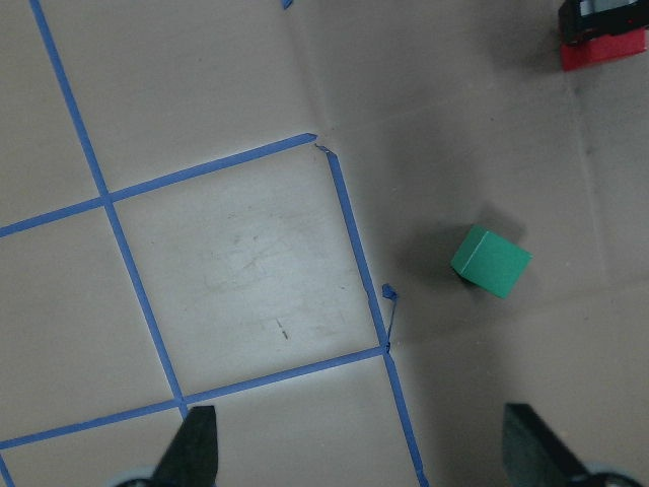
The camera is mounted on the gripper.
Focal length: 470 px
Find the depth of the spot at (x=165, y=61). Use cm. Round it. I'd say 46 centimeters.
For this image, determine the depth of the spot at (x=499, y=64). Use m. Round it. Approximately 0.45 meters.
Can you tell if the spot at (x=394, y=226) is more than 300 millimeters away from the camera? Yes.
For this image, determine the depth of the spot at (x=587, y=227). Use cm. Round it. Roughly 47 centimeters.
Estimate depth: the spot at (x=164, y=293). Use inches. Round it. About 20 inches from the camera.
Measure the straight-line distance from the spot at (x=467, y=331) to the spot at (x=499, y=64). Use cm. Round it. Best guess: 27 centimeters.
